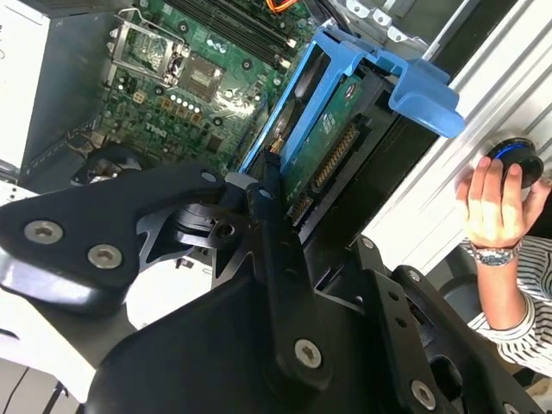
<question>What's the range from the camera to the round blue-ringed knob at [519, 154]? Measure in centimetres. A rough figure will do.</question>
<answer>41 cm</answer>
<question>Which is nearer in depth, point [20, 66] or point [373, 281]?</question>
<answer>point [373, 281]</answer>
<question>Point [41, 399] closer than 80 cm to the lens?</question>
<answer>no</answer>
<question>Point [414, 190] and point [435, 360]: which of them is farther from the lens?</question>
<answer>point [414, 190]</answer>
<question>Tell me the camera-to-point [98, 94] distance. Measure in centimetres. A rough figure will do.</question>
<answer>39 cm</answer>
